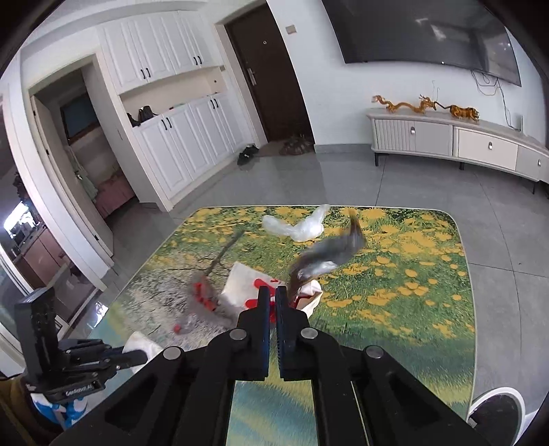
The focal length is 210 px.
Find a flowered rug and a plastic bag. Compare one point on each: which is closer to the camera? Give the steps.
Flowered rug: pixel (403, 296), depth ≈ 19.6 cm
Plastic bag: pixel (309, 228), depth ≈ 30.2 cm
Depths: 19.6 < 30.2
Closer: flowered rug
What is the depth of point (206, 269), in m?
0.340
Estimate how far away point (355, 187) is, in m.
1.237
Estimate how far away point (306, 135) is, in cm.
193.4
